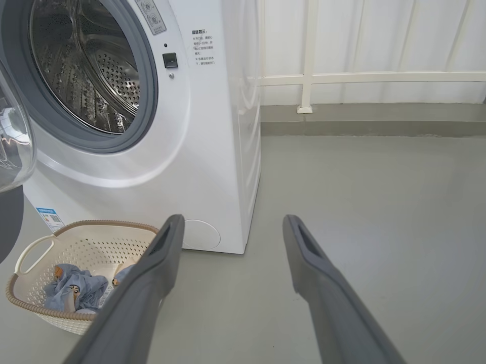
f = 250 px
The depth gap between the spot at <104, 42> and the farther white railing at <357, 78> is 401 mm.
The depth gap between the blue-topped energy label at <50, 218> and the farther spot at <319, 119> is 543 mm.
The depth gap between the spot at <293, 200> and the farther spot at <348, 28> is 243 mm.
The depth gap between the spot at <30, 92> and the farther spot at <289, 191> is 378 mm.
